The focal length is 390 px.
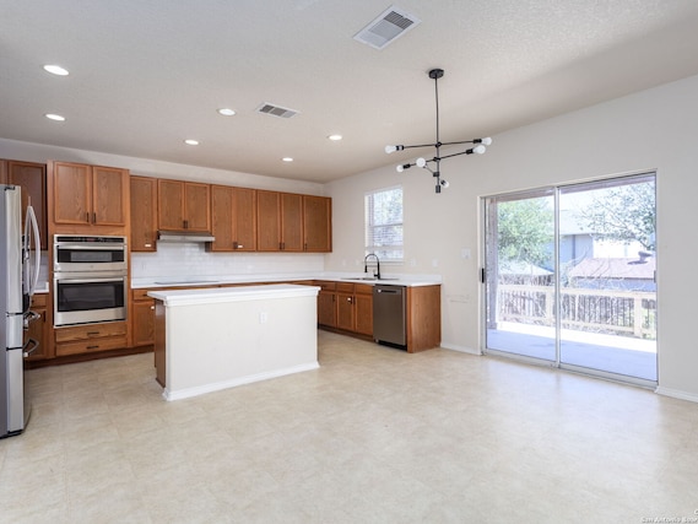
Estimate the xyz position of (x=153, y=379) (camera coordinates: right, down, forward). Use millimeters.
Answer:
(-1967, 1189, 3935)

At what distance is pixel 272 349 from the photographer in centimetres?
394

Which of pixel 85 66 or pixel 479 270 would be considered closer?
pixel 85 66

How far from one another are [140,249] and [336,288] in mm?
2838

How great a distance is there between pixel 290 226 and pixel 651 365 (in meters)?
5.20

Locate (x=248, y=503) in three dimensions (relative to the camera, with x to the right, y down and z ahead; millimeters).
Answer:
(-496, 1193, 1920)

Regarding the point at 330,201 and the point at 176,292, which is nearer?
the point at 176,292

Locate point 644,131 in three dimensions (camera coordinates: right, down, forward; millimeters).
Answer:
(2639, -1160, 3429)

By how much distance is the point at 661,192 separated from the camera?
11.0ft

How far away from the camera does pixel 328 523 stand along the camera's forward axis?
5.81ft

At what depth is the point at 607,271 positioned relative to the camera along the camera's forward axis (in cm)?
376

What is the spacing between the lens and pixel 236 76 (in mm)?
3091

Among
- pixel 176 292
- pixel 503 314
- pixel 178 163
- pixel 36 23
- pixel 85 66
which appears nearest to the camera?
pixel 36 23

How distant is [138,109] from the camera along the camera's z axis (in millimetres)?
3742

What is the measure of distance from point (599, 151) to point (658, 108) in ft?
1.76

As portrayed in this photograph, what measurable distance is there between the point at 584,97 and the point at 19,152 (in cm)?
628

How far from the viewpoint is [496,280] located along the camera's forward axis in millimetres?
4722

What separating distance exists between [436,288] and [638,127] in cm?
276

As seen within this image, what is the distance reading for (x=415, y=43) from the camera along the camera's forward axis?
8.54 feet

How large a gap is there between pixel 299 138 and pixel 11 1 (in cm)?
277

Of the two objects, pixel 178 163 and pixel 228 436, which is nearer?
pixel 228 436

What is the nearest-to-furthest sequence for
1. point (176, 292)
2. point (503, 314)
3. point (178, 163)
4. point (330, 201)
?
point (176, 292)
point (503, 314)
point (178, 163)
point (330, 201)

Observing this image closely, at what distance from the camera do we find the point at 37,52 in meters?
2.71
